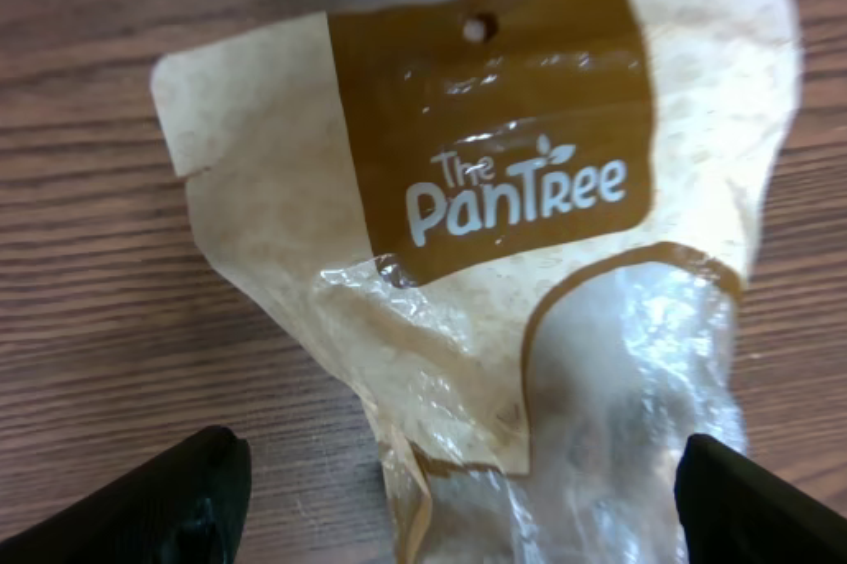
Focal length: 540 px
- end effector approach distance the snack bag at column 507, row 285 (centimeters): 3.8
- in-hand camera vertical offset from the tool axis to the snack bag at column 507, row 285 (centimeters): 1.5 up
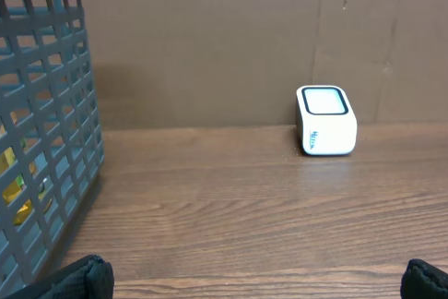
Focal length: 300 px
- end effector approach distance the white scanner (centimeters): 39.7
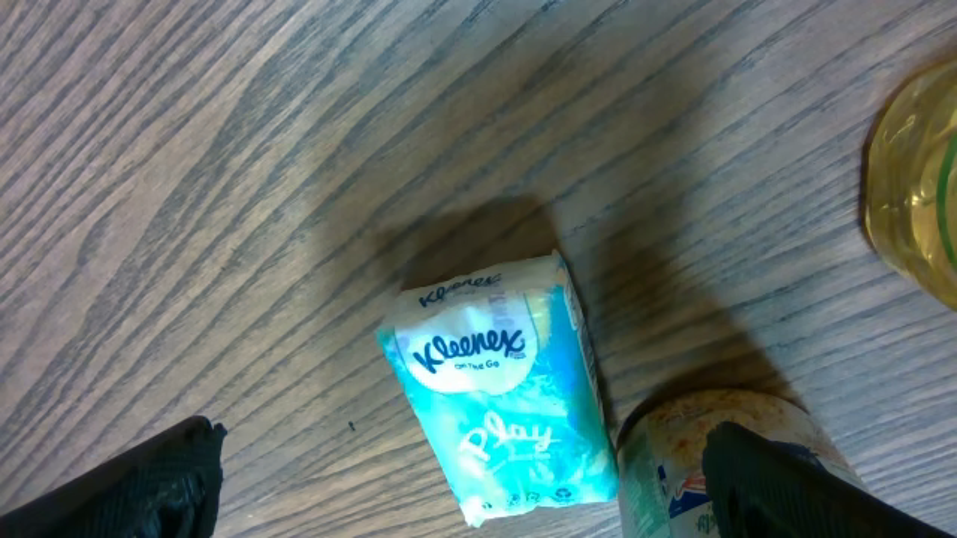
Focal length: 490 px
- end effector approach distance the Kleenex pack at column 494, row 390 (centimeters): 3.3
